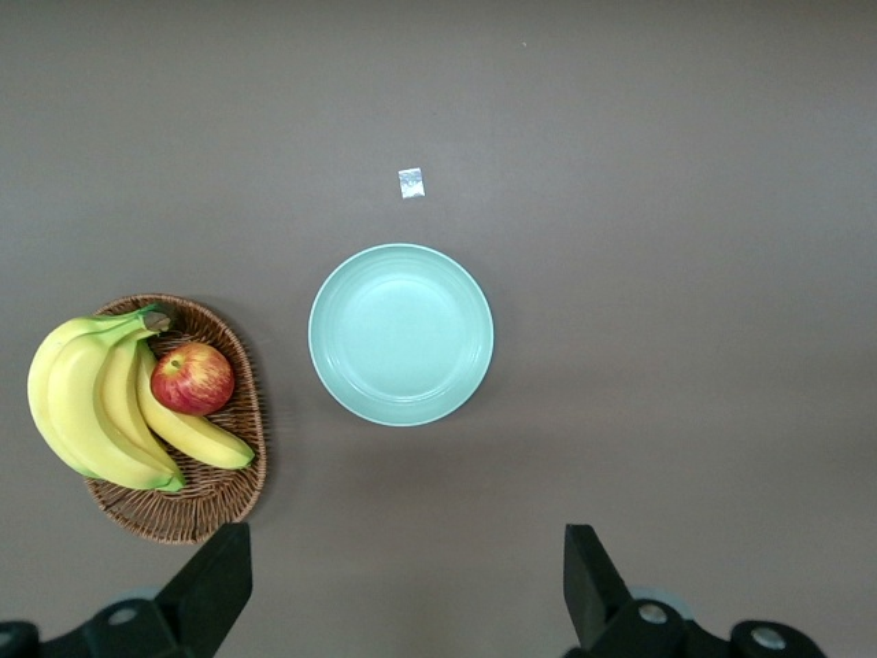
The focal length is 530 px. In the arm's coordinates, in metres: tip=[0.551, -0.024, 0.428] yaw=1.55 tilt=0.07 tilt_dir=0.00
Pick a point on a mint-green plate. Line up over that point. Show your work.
Mint-green plate: at (402, 333)
Spot straight below the gripper: (433, 331)
Error right in the image ≈ -0.034 m
Error up in the image ≈ -0.002 m
Image right, in the arm's axes = (cos(yaw), sin(yaw)) = (cos(1.55), sin(1.55)) = (0.021, 1.000)
Image up, in the arm's axes = (-sin(yaw), cos(yaw)) = (-1.000, 0.021)
Move = error right × image right + error up × image up = -0.034 × (0.021, 1.000) + (-0.002) × (-1.000, 0.021) = (0.001, -0.034) m
Target = tip + move = (0.551, -0.024) + (0.001, -0.034) = (0.552, -0.058) m
Length of the move = √(0.001² + (-0.034)²) = 0.034 m
Lined up before the move (within 0.02 m)? 0.034 ≥ 0.02, so no
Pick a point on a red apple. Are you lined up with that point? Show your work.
Red apple: at (192, 379)
Spot straight below the gripper: (433, 331)
Error right in the image ≈ -0.239 m
Error up in the image ≈ -0.033 m
Image right, in the arm's axes = (cos(yaw), sin(yaw)) = (cos(1.55), sin(1.55)) = (0.021, 1.000)
Image up, in the arm's axes = (-sin(yaw), cos(yaw)) = (-1.000, 0.021)
Move = error right × image right + error up × image up = -0.239 × (0.021, 1.000) + (-0.033) × (-1.000, 0.021) = (0.028, -0.240) m
Target = tip + move = (0.551, -0.024) + (0.028, -0.240) = (0.579, -0.264) m
Length of the move = √(0.028² + (-0.240)²) = 0.242 m
Lined up (within 0.02 m)? 0.242 ≥ 0.02, so no
